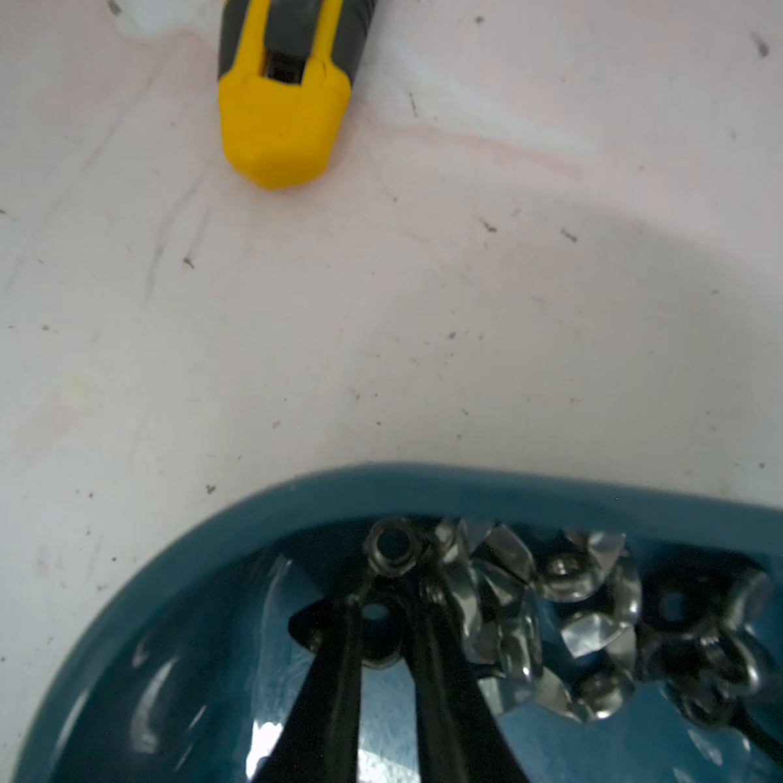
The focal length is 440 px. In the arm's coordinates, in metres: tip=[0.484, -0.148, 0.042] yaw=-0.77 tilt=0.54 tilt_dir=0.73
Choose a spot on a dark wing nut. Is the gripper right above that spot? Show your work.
Dark wing nut: at (376, 628)
Spot straight below the gripper: (388, 609)
Gap right in the picture ≈ -0.003 m
Gap up in the picture ≈ -0.004 m
Picture right, in the arm's axes = (cos(yaw), sin(yaw)) = (cos(-0.77), sin(-0.77)) = (0.718, -0.696)
Picture up, in the arm's axes = (-sin(yaw), cos(yaw)) = (0.696, 0.718)
Move = gap right × picture right + gap up × picture up = -0.003 × (0.718, -0.696) + (-0.004) × (0.696, 0.718) = (-0.005, -0.001) m
New position = tip + move = (0.484, -0.148) + (-0.005, -0.001) = (0.479, -0.149) m
Distance to move = √((-0.005)² + (-0.001)²) = 0.005 m
Lined up (within 0.02 m)? 0.005 < 0.02, so yes
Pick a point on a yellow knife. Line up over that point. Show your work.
Yellow knife: at (283, 102)
Spot straight below the gripper: (388, 609)
Gap right in the picture ≈ -0.024 m
Gap up in the picture ≈ 0.114 m
Picture right, in the arm's axes = (cos(yaw), sin(yaw)) = (cos(-0.77), sin(-0.77)) = (0.718, -0.696)
Picture up, in the arm's axes = (-sin(yaw), cos(yaw)) = (0.696, 0.718)
Move = gap right × picture right + gap up × picture up = -0.024 × (0.718, -0.696) + 0.114 × (0.696, 0.718) = (0.062, 0.099) m
New position = tip + move = (0.484, -0.148) + (0.062, 0.099) = (0.546, -0.049) m
Distance to move = √(0.062² + 0.099²) = 0.117 m
Lined up to begin with (within 0.02 m)? 0.117 ≥ 0.02, so no
